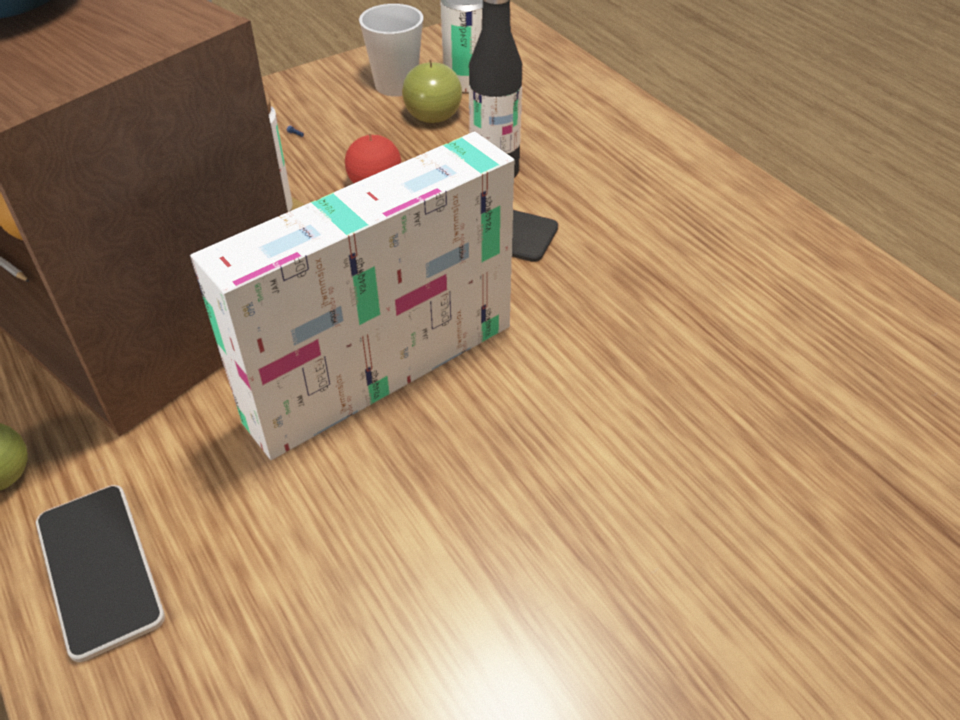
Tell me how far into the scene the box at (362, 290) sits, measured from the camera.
~74.6 centimetres
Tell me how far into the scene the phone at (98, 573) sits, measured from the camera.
~71.4 centimetres
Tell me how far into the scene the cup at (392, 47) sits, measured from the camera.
~116.1 centimetres
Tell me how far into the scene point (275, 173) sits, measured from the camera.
~80.7 centimetres
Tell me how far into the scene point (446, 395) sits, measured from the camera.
~85.2 centimetres
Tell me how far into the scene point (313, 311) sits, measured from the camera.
~72.5 centimetres
